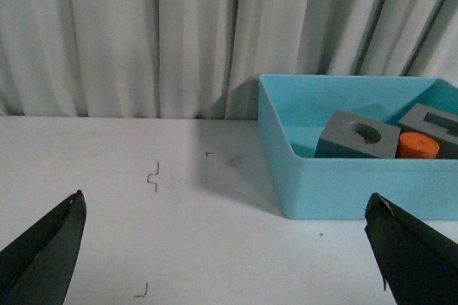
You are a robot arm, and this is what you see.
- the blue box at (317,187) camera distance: 398mm.
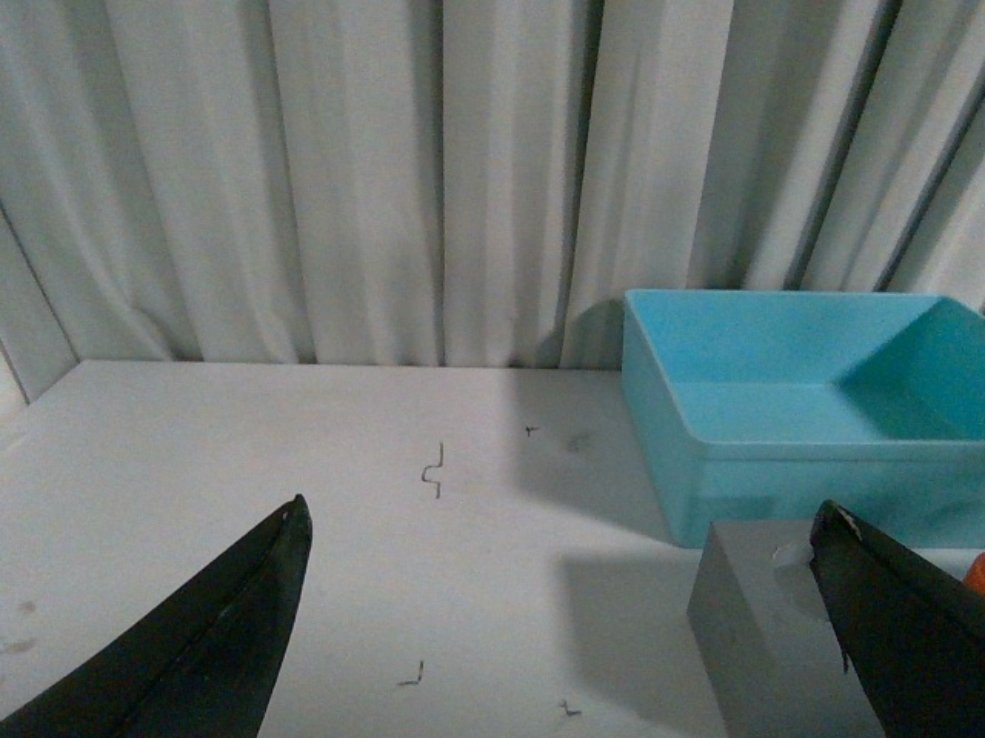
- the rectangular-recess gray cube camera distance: 310mm.
